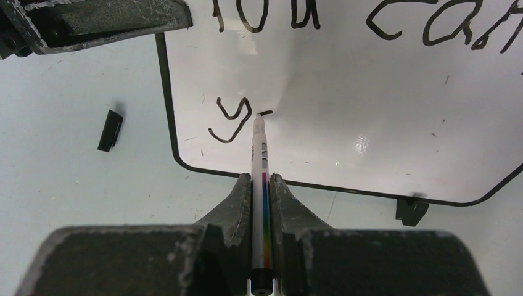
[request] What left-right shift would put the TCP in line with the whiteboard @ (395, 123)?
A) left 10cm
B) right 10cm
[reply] B
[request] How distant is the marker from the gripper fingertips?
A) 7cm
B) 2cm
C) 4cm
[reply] A
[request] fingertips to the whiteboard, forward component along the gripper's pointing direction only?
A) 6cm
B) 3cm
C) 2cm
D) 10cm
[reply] A
